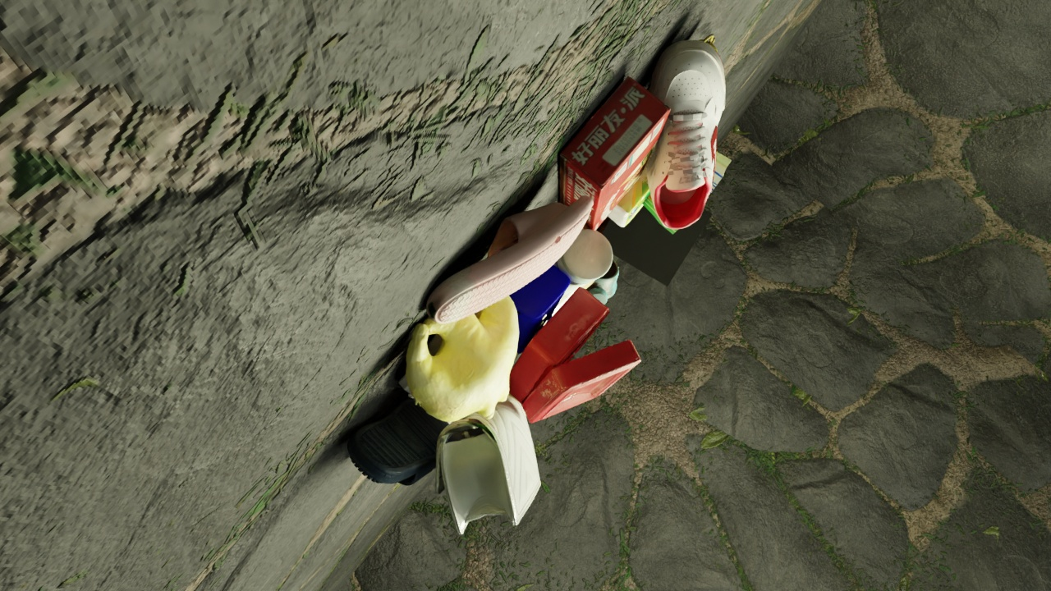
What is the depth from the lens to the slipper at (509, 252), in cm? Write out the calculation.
Opposite edges: (451, 323), (577, 199)
True span across the line of sight ~ 18.4 cm
Apparent span = sqrt((577 - 451)**2 + (323 - 199)**2) = 177 px
Focal length ~ 750 px
Distance = focal length * true span / apparent span = 750 * 18.4 / 177 = 78.0 cm
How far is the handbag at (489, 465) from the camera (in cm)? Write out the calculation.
Opposite edges: (513, 397), (513, 525)
True span across the line of sight ~ 16.6 cm
Apparent span = 525 - 397 = 128 px
Distance = focal length * true span / apparent span = 750 * 16.6 / 128 = 97.3 cm
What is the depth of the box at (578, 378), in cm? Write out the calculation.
Opposite edges: (509, 390), (608, 311)
True span across the line of sight ~ 16.8 cm
Apparent span = sqrt((608 - 509)**2 + (390 - 311)**2) = 127 px
Distance = focal length * true span / apparent span = 750 * 16.8 / 127 = 99.2 cm
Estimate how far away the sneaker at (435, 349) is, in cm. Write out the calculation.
Opposite edges: (401, 388), (520, 352)
True span across the line of sight ~ 15.5 cm
Apparent span = sqrt((520 - 401)**2 + (388 - 352)**2) = 124 px
Distance = focal length * true span / apparent span = 750 * 15.5 / 124 = 93.8 cm
